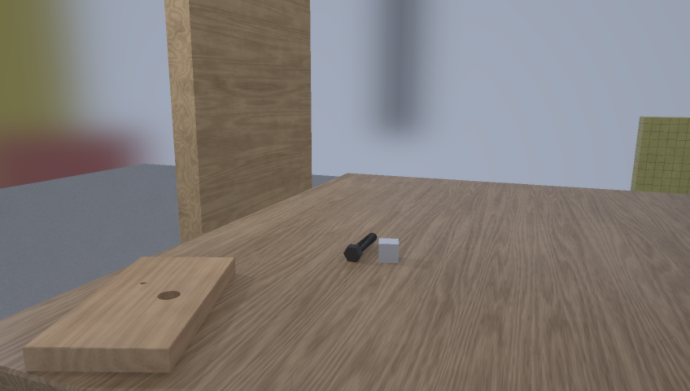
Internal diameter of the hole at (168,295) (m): 0.016 m
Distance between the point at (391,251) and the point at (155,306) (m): 0.219 m
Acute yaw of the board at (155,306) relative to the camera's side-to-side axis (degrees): 89 degrees
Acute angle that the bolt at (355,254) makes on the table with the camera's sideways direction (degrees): 68 degrees
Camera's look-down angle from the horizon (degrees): 12 degrees
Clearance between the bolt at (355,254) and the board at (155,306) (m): 0.103 m
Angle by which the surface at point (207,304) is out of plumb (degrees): 1 degree
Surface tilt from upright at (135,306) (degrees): 90 degrees
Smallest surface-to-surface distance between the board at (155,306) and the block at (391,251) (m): 0.134 m
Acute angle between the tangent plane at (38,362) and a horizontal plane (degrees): 90 degrees
